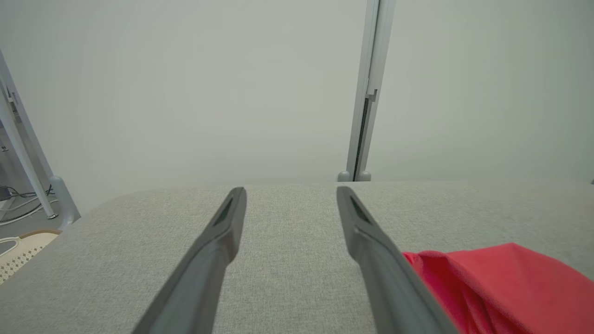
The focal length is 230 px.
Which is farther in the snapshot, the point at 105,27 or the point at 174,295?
the point at 105,27

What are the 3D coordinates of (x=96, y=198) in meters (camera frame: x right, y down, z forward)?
(-0.699, 0.076, 0.751)

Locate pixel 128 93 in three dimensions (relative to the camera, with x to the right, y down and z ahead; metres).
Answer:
(-0.482, -0.234, 0.619)

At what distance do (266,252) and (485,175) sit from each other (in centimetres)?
93.0

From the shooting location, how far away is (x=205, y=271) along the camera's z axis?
0.065 m

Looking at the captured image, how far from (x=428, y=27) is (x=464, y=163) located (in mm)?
476

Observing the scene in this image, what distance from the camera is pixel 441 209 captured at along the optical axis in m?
0.359

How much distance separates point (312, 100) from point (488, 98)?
56.2cm

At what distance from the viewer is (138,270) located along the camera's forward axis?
0.242 metres

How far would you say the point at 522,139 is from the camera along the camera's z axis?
30.49 inches

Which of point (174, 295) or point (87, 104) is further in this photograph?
point (87, 104)

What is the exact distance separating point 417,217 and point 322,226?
14.6cm

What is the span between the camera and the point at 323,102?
681 mm

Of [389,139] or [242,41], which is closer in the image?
[242,41]

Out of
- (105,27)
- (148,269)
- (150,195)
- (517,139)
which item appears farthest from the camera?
(517,139)

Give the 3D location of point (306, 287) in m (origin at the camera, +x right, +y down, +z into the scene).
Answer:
(0.006, 0.111, 0.226)

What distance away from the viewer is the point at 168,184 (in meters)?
0.747

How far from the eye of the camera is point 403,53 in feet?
2.079

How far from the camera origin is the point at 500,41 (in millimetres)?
632

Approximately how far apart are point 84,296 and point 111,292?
2.7 centimetres

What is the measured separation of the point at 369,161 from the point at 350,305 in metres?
0.623

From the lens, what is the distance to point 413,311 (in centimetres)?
5.5

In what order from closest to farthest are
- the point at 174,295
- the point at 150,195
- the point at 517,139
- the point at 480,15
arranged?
1. the point at 174,295
2. the point at 150,195
3. the point at 480,15
4. the point at 517,139
